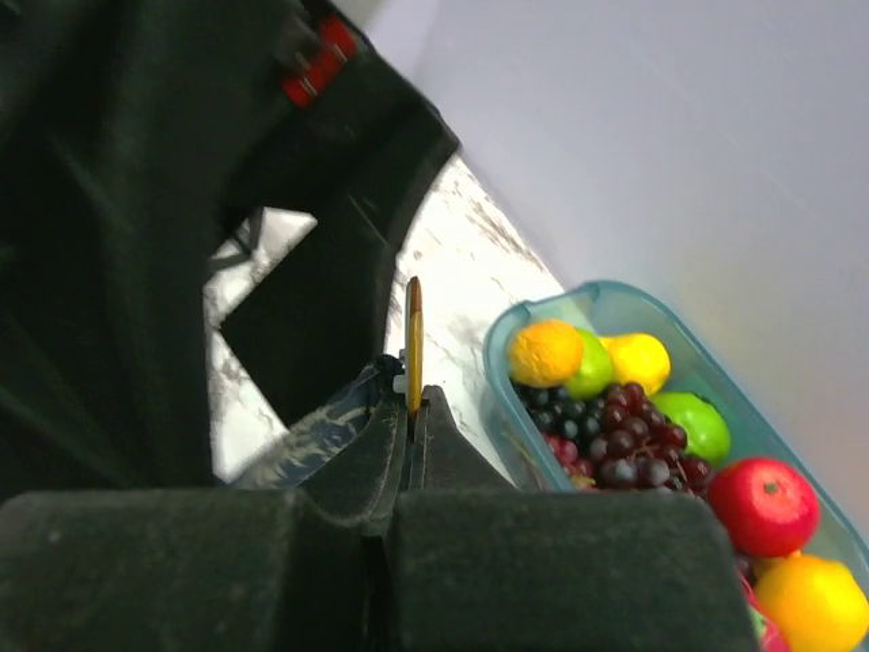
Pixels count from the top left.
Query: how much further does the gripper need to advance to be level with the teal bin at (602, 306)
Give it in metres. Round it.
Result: 0.28 m
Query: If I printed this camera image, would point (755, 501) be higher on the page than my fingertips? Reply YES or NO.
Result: NO
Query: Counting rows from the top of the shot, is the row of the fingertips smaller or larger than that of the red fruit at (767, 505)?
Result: smaller
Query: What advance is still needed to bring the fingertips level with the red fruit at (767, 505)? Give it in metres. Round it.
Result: 0.07 m
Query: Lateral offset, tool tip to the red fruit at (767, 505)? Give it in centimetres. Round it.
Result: 26 cm to the right
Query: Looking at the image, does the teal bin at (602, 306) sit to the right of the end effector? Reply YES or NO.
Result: YES
